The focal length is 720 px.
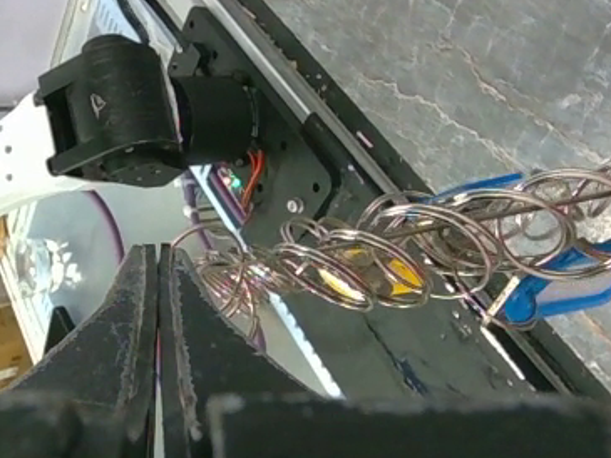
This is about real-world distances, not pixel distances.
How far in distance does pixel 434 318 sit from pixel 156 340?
1.107 ft

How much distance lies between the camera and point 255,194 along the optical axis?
509 millimetres

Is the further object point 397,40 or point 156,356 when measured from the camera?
point 397,40

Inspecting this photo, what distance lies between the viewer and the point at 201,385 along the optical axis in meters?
0.08

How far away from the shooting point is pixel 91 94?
0.41 m

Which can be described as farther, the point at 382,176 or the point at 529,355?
the point at 382,176

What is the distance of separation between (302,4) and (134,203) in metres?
0.28

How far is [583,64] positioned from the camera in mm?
342

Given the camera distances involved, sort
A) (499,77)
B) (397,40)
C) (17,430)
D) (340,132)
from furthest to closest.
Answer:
1. (340,132)
2. (397,40)
3. (499,77)
4. (17,430)

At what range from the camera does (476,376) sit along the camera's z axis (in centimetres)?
40.7

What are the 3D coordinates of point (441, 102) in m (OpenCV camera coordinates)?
(0.070, -0.068, 0.401)

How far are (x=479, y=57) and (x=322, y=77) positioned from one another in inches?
4.46

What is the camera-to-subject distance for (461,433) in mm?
36

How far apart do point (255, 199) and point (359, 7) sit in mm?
152

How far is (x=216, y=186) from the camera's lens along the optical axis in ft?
1.85

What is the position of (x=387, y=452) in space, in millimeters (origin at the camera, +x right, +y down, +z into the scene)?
(3, 10, 34)

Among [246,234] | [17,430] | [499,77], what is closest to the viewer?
[17,430]

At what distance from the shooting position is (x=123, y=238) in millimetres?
691

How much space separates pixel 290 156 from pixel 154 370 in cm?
40.0

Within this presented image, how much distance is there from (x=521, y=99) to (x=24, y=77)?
58.7 centimetres

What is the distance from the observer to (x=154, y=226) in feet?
2.11

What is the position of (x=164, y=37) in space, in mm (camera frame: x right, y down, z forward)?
(-118, -161, 589)

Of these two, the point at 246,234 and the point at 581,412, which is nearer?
the point at 581,412
